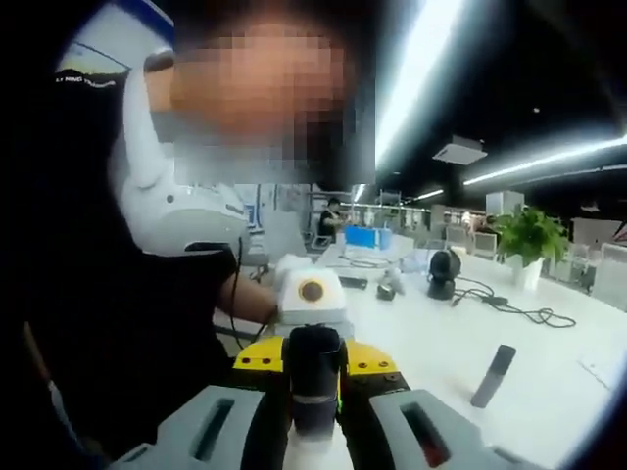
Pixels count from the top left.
What's the depth to the surface at (420, 312)? In m, please.
~0.431 m.
what depth is the surface at (357, 261) at
In m, please.
~1.007 m.
Tell me the distance between the surface at (452, 135) and the surface at (450, 254). In m, please.
~3.485 m.
How much distance separates the camera from the surface at (438, 350)? In m, please.
~0.275 m.
What is the depth value of the surface at (452, 135)? In m, please.
~2.751 m.
